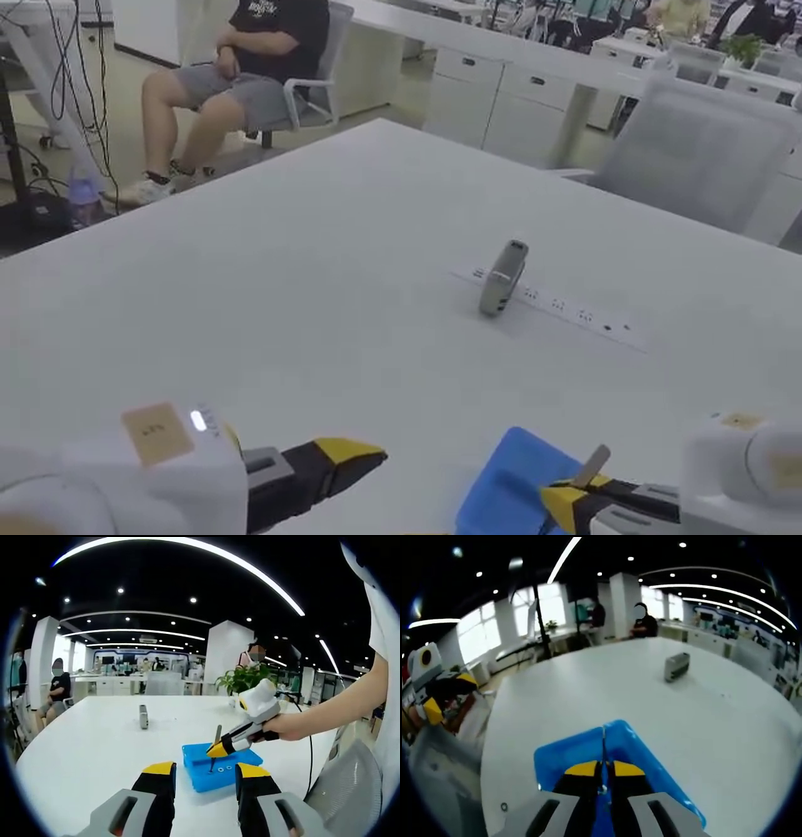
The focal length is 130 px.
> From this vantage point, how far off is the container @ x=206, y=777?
0.21 meters.
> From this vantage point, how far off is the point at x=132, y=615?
2.99 meters.
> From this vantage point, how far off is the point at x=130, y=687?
2.26 meters.
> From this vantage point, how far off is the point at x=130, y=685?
2.29 meters.
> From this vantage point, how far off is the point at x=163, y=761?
0.31 meters.
